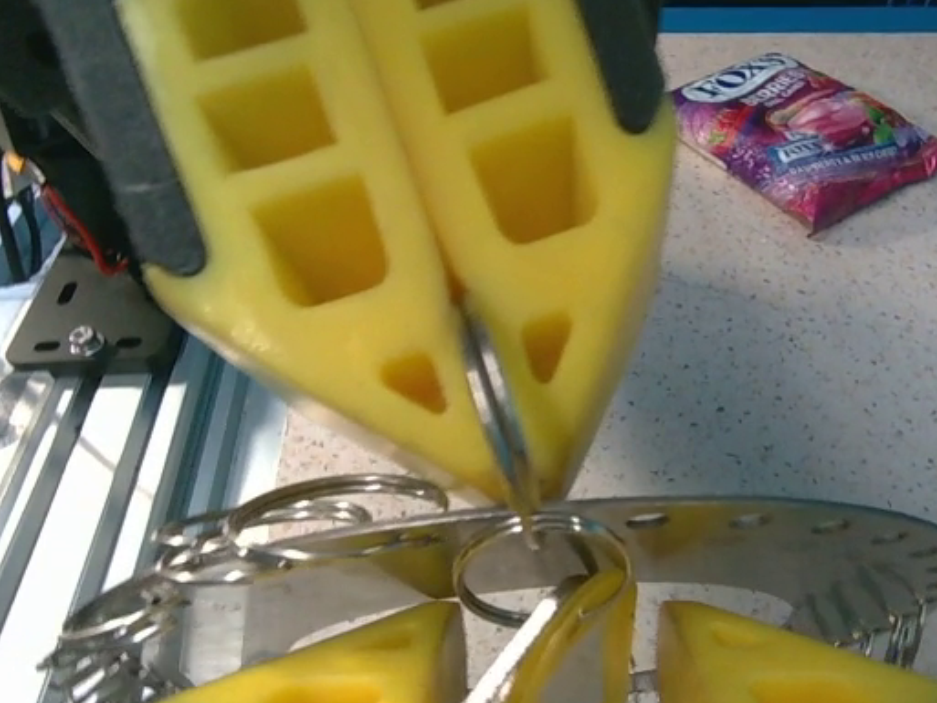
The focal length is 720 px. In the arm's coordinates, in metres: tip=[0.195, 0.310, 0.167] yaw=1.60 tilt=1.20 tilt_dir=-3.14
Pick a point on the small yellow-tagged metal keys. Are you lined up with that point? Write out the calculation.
Small yellow-tagged metal keys: pixel (567, 660)
Where the gripper would land if it went straight down: (561, 638)
Offset right in the image ~ 0.001 m
Offset up in the image ~ -0.005 m
Image right, in the arm's axes = (cos(yaw), sin(yaw)) = (cos(1.60), sin(1.60)) = (-0.029, 1.000)
Image up, in the arm's axes = (-sin(yaw), cos(yaw)) = (-1.000, -0.029)
Move = offset right * image right + offset up * image up = 0.001 * (-0.029, 1.000) + (-0.005) * (-1.000, -0.029) = (0.005, 0.001) m
New position = tip + move = (0.195, 0.310) + (0.005, 0.001) = (0.200, 0.311) m
Length of the move = sqrt(0.005**2 + 0.001**2) = 0.005 m
Lined up (within 0.02 m)? 0.005 < 0.02, so yes
